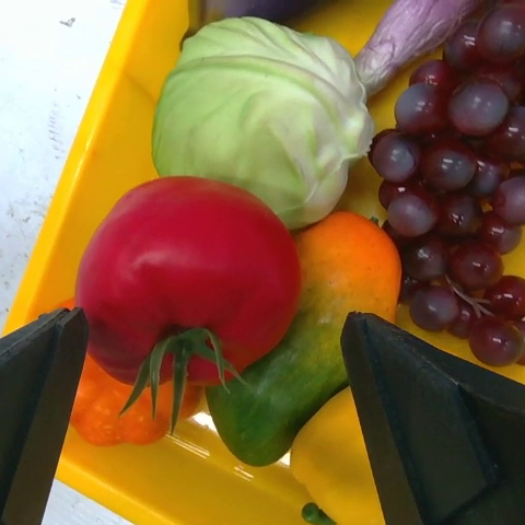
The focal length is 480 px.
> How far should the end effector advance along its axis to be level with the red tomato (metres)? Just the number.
0.010
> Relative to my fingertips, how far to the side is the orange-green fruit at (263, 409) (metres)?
right 0.020
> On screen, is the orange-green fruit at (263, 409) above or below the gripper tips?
below
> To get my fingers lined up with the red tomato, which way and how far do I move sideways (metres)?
left 0.007
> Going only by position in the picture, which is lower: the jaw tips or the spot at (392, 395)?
the spot at (392, 395)
